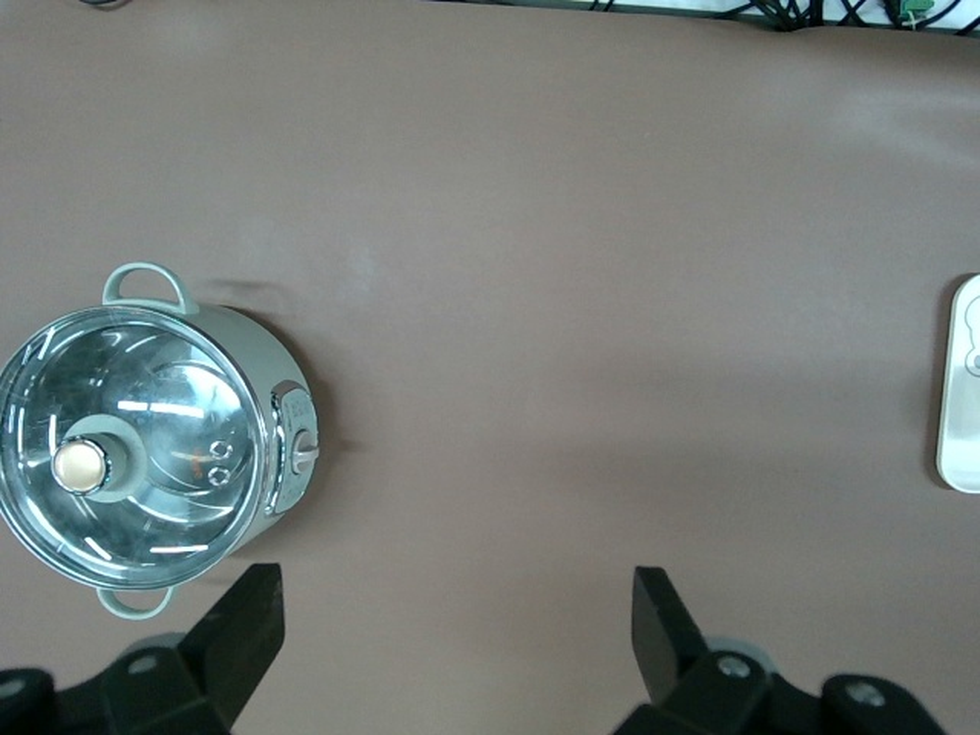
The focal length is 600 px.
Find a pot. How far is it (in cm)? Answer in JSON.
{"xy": [158, 440], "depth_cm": 55.7}
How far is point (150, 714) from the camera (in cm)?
8.8
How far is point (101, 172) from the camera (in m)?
0.605
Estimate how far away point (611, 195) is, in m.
0.592
